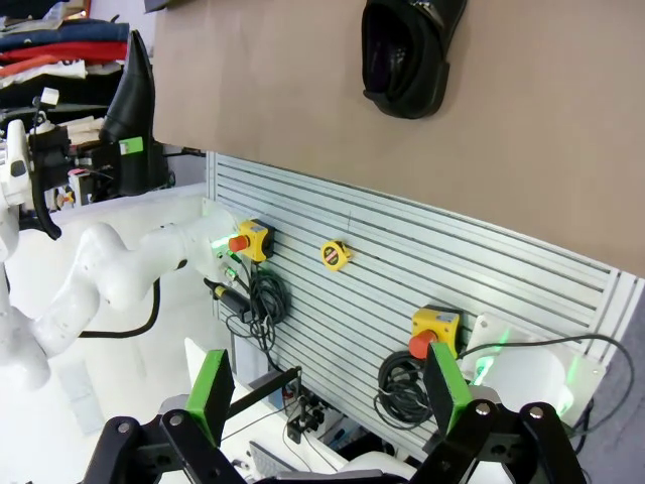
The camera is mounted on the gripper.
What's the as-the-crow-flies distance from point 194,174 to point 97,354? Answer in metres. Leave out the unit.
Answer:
1.579
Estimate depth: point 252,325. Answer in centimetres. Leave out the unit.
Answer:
97.9
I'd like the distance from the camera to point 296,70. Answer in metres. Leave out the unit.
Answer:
0.524
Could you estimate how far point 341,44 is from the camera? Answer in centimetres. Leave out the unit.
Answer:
46.0
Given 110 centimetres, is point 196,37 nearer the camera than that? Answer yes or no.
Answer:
yes
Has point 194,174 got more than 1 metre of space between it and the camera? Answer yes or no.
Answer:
yes
